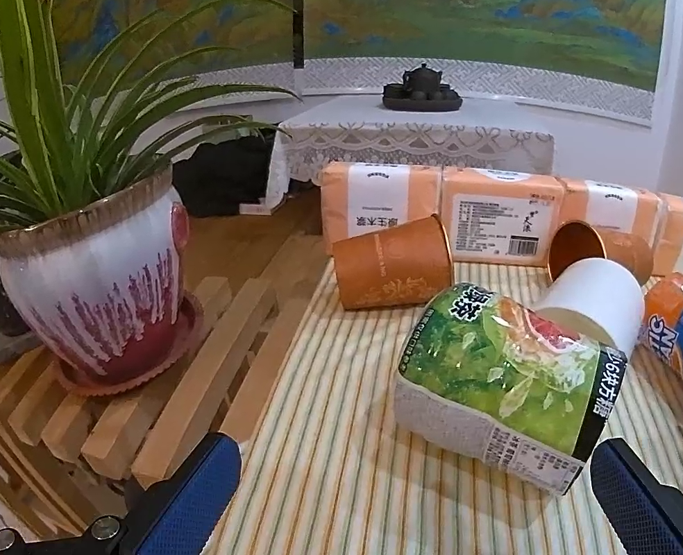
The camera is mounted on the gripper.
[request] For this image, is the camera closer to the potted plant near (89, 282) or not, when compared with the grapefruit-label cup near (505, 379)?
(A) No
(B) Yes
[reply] A
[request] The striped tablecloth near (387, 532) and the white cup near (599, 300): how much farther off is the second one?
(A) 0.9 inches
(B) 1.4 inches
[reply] B
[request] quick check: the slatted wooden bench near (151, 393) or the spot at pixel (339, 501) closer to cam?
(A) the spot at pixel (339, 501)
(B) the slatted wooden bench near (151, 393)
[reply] A
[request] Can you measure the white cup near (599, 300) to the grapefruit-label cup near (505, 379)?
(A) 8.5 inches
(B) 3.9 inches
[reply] B
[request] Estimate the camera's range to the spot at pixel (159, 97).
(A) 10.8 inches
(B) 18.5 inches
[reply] A
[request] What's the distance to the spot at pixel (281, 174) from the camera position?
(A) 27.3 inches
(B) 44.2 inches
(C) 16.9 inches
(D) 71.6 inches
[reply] B
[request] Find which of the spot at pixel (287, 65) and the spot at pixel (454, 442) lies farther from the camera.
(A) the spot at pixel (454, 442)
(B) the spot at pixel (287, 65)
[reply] B
